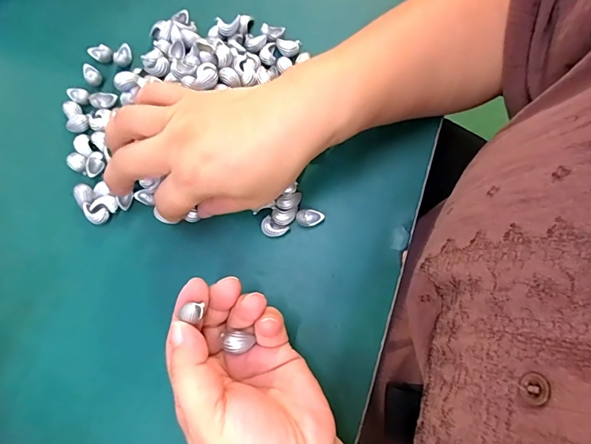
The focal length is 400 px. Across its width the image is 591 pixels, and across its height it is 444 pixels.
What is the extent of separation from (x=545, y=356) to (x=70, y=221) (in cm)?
31.9

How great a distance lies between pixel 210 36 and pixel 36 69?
14.9 centimetres

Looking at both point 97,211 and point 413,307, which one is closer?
point 413,307

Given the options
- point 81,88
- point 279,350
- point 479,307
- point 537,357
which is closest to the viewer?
point 537,357

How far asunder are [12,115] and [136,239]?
0.151 metres

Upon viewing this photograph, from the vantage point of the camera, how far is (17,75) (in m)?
0.336

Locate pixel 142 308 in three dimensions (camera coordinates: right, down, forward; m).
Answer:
(-0.111, 0.063, 0.293)

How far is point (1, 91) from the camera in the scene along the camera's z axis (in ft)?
1.103

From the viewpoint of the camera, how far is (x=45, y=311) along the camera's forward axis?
0.298m

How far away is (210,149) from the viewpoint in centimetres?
22.4

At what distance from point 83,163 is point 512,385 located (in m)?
0.311

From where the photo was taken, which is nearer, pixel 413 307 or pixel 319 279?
pixel 413 307

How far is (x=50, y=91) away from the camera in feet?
1.080

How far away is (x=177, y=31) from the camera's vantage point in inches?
12.47

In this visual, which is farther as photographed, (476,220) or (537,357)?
(476,220)

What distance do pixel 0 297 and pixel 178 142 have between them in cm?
19.3

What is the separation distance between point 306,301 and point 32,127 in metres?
0.259

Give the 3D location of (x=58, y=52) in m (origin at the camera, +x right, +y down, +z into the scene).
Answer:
(-0.196, -0.141, 0.335)

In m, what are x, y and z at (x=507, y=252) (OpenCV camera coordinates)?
(0.096, 0.014, 0.176)

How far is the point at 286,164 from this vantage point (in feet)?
0.755

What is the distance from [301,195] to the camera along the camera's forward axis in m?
0.299

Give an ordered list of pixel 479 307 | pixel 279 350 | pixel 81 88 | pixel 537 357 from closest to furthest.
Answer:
1. pixel 537 357
2. pixel 479 307
3. pixel 279 350
4. pixel 81 88

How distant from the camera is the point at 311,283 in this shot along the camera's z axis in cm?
28.9
